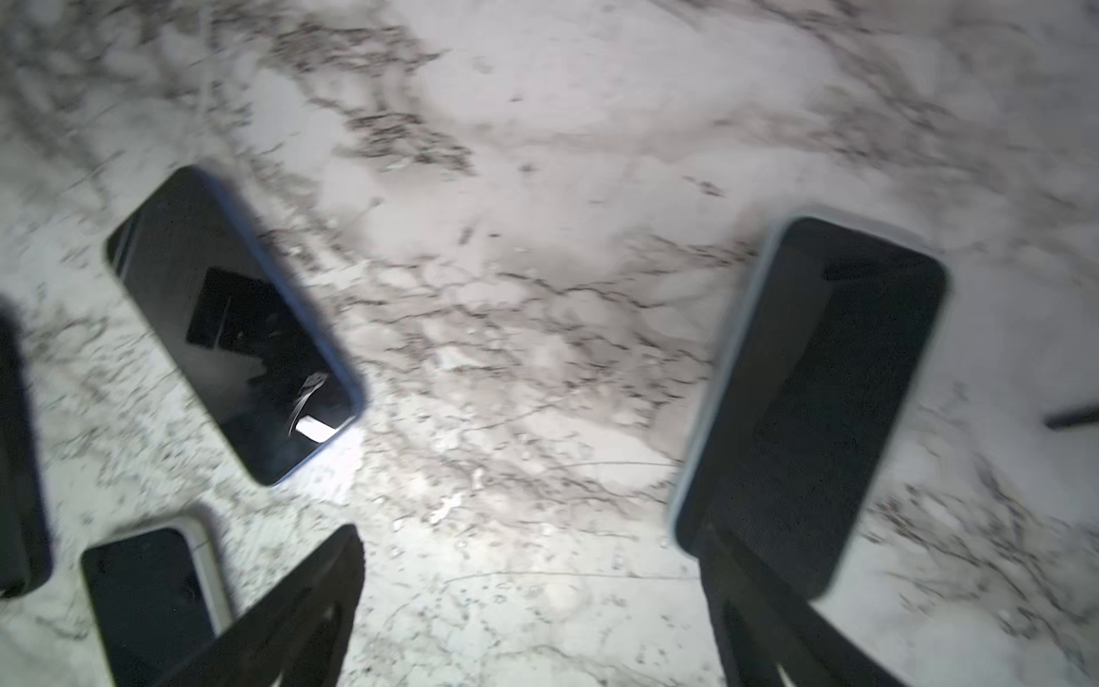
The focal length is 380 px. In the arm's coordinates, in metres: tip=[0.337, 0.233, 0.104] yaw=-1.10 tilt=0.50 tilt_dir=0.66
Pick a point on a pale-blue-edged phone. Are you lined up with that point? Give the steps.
Pale-blue-edged phone: at (814, 404)
Spot straight below the gripper: (549, 447)
Gap right in the image ~ 0.114 m
Gap up in the image ~ 0.023 m
Image right, in the arm's axes = (cos(yaw), sin(yaw)) = (cos(-1.10), sin(-1.10)) = (0.454, -0.891)
Image up, in the arm's axes = (-sin(yaw), cos(yaw)) = (0.891, 0.454)
Move = gap right * image right + gap up * image up = 0.114 * (0.454, -0.891) + 0.023 * (0.891, 0.454) = (0.072, -0.091) m
Target = tip + move = (0.337, 0.233) + (0.072, -0.091) = (0.409, 0.142) m
Length of the move = sqrt(0.072**2 + (-0.091)**2) = 0.116 m
Lined up (within 0.02 m)? 0.116 >= 0.02, so no
